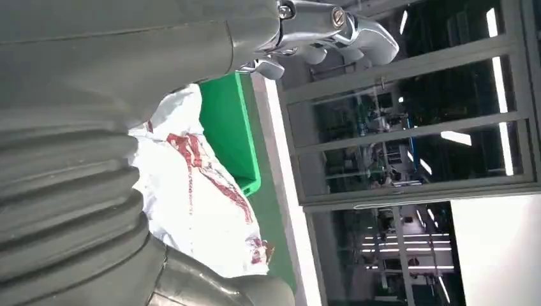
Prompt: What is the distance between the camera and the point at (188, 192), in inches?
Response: 9.0

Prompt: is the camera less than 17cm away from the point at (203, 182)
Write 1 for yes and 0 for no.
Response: 0

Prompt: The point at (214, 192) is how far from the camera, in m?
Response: 0.261

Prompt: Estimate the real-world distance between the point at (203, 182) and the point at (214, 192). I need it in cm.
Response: 1.6

